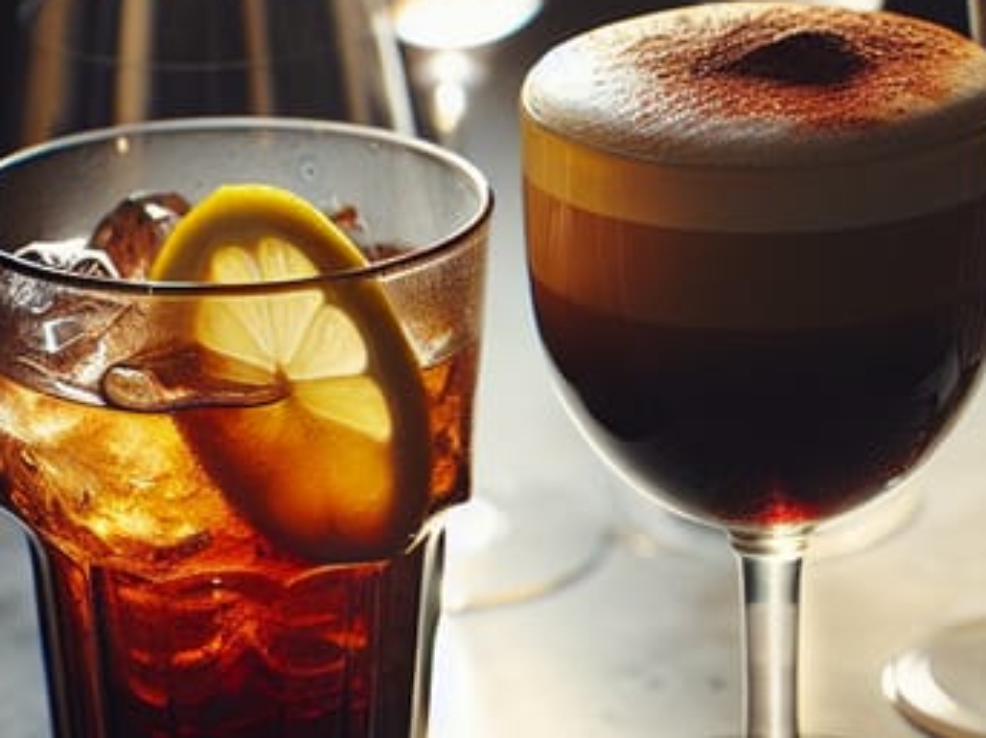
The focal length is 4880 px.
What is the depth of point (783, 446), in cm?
78.4
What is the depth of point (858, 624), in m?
0.918
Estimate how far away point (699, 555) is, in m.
0.949
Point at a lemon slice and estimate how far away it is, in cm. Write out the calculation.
Pixel: (303, 377)
Opposite edges: (231, 185), (369, 558)
Size in pixels = sqrt((369 - 231)^2 + (558 - 185)^2) = 398 px
Actual size ≈ 6.4 cm
Depth = focal length * actual size / size in pixels = 4880 * 6.4 / 398 = 78.5 cm
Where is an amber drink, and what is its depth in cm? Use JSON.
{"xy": [228, 478], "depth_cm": 78.4}
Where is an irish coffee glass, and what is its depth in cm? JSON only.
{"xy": [771, 366], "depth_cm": 77.3}
